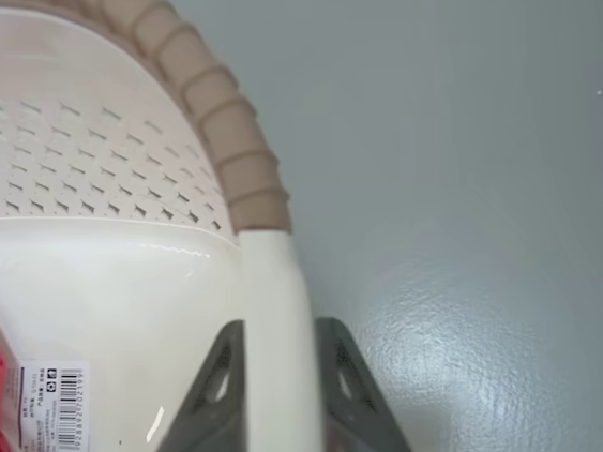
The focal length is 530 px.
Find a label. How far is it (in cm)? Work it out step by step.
Pixel: (45, 387)
Edge pixels: (18, 423), (88, 421)
Apparent span = √((88 − 18)² + (423 − 421)²) = 70 px
Actual span ≈ 3.0 cm
Depth = focal length × actual span / apparent span = 530 × 3.0 / 70 = 22.7 cm
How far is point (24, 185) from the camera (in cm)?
20.4
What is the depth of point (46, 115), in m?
0.16
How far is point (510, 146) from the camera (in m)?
0.22
